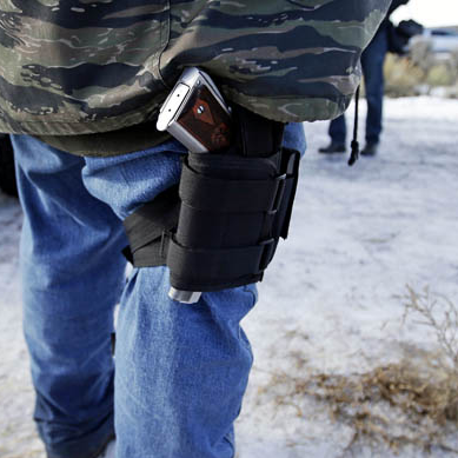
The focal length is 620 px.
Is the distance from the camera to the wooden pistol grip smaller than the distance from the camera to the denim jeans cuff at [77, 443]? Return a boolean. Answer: true
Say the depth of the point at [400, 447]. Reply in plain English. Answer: 1313 mm or so.
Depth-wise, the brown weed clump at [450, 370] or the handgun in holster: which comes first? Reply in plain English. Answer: The nearer one is the handgun in holster.
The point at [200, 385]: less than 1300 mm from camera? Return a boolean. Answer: true
